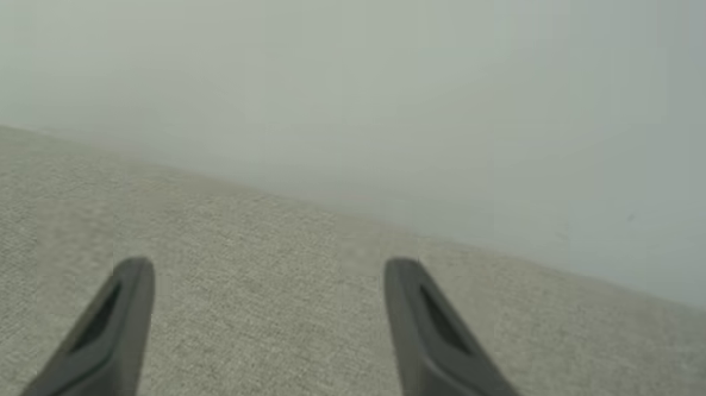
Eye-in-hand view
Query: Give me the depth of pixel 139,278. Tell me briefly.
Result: Along the camera's viewing axis, pixel 139,278 is 0.095 meters out.
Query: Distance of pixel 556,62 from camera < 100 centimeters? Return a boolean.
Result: True
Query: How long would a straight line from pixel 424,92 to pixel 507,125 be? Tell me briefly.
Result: distance from pixel 424,92 to pixel 507,125 is roughly 0.068 meters
